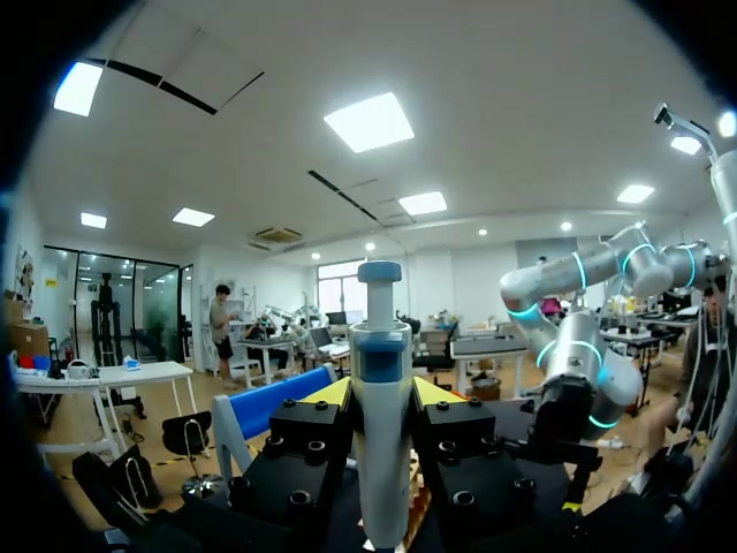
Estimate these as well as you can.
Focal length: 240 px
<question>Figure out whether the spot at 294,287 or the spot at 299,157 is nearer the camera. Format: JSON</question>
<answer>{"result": "spot at 299,157"}</answer>
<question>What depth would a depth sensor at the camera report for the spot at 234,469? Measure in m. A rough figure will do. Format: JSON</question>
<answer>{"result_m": 1.2}</answer>
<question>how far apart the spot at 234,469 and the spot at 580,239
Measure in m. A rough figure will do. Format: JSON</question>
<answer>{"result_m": 7.2}</answer>
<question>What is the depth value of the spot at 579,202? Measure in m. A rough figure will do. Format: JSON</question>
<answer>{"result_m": 2.9}</answer>
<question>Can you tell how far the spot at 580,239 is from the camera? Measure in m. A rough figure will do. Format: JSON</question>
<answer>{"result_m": 4.4}</answer>
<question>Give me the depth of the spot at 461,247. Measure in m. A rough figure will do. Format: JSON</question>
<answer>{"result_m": 5.3}</answer>
